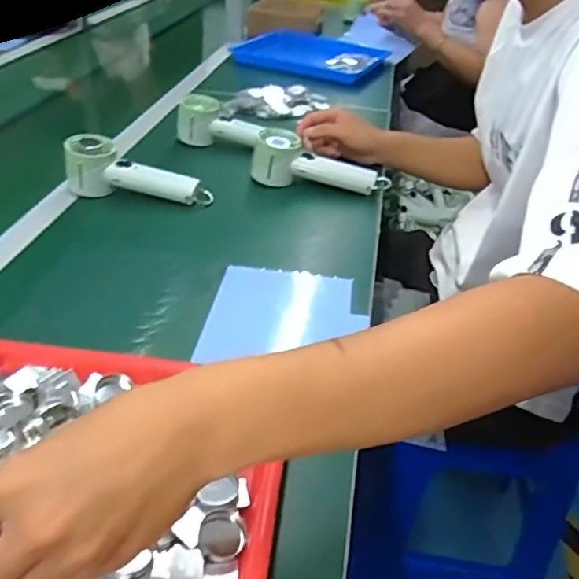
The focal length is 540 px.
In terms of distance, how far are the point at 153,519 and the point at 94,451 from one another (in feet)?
0.158

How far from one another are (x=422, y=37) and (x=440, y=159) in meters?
0.897

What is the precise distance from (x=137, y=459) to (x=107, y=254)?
1.715 ft

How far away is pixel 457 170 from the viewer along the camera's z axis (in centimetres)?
84.9

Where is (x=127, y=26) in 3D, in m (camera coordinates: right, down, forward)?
(-0.706, -1.144, 2.345)

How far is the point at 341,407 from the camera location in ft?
0.939

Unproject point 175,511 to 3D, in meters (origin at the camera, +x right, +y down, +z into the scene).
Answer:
(-0.057, 0.111, 0.269)

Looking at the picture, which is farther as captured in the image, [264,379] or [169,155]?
[169,155]

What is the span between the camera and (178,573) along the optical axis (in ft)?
1.080

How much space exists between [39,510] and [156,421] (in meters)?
0.061

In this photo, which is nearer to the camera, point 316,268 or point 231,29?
point 316,268

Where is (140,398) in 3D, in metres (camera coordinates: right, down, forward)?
(-0.072, 0.053, 0.260)

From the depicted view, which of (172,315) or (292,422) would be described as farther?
(172,315)

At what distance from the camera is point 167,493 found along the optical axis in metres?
0.264

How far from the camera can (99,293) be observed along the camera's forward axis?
2.382 ft

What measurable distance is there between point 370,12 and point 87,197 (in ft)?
4.298

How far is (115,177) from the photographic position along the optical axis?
70.6cm

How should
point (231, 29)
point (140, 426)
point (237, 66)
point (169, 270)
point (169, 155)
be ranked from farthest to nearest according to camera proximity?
point (231, 29)
point (237, 66)
point (169, 155)
point (169, 270)
point (140, 426)

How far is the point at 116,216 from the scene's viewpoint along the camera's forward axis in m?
0.733

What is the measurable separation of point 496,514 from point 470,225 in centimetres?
74.9

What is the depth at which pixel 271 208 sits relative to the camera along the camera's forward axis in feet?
2.612

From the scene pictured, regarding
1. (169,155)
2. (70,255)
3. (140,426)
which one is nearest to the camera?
(140,426)

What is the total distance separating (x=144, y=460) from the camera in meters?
0.256
